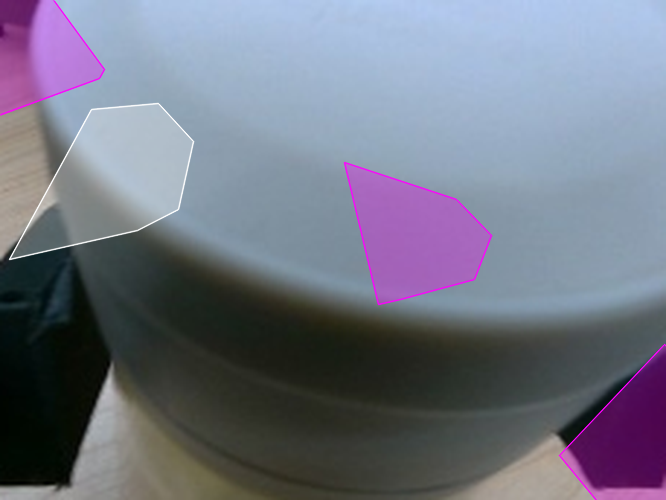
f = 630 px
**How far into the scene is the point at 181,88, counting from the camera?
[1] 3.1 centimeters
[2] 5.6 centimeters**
2

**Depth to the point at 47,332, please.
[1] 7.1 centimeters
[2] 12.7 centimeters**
1

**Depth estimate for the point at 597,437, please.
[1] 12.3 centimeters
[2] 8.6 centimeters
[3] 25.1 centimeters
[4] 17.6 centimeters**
2

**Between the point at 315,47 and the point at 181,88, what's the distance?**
1.4 centimeters

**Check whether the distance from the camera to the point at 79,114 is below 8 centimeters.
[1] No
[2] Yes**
2

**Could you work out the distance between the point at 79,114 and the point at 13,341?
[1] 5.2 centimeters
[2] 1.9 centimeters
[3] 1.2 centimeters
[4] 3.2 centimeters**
4

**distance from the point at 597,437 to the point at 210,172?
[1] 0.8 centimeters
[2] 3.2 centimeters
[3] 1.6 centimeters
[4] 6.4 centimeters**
4

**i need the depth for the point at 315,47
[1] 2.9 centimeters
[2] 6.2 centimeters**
2

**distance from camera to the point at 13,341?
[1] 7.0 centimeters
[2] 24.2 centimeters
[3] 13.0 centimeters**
1

